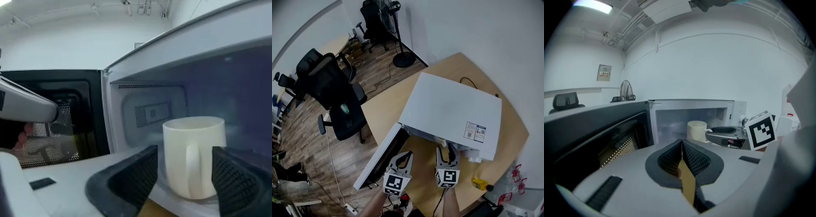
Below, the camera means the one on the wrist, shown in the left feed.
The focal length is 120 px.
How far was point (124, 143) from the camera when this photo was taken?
0.273m

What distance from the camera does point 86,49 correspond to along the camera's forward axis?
9.250 ft

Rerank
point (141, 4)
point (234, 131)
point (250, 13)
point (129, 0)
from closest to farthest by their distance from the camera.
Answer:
point (250, 13) < point (234, 131) < point (129, 0) < point (141, 4)

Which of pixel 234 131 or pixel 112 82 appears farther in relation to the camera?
pixel 234 131

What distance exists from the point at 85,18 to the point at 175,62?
3645 millimetres

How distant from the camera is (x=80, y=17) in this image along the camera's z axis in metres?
2.722

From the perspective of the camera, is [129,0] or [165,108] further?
[129,0]

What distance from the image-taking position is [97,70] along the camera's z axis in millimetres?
248

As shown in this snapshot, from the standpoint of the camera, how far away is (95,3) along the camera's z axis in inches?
89.70

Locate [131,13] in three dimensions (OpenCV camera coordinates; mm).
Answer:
(-277, -2242, 2543)

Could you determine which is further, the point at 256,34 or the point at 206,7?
the point at 206,7

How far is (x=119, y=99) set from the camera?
0.260 m

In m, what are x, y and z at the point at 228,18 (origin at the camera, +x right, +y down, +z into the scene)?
(0.060, -0.063, 0.054)

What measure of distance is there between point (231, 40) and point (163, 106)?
1.030 feet

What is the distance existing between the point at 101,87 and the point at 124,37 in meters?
2.936

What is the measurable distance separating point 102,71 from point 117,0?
9.973ft

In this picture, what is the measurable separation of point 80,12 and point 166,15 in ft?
7.171

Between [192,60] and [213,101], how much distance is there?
0.920ft

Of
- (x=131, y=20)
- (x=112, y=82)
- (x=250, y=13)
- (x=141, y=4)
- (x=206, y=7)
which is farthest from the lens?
(x=131, y=20)

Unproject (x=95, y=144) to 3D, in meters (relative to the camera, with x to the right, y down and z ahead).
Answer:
(-0.082, 0.071, 0.261)

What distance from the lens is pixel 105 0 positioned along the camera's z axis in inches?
88.52

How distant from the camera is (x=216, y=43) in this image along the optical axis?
6.8 centimetres

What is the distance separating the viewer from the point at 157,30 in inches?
102.58
